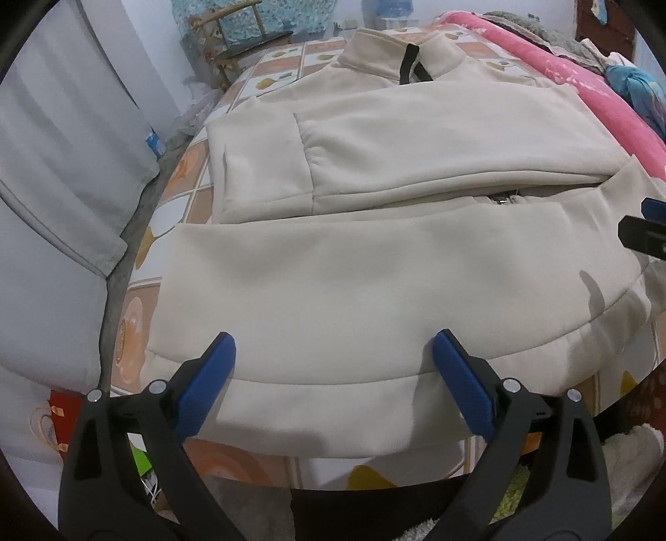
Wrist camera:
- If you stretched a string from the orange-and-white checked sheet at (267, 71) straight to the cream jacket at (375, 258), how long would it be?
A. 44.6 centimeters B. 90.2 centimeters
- A. 44.6 centimeters
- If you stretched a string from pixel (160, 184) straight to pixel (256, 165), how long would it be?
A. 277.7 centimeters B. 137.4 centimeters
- B. 137.4 centimeters
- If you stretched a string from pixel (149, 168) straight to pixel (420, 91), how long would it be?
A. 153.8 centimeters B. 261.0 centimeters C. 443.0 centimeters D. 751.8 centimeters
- A. 153.8 centimeters
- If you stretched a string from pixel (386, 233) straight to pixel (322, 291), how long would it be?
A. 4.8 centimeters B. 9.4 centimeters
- A. 4.8 centimeters
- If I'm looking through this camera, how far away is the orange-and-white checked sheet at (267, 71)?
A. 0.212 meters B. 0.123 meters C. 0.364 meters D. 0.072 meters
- C. 0.364 meters
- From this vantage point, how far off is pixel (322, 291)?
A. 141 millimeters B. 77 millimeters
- A. 141 millimeters
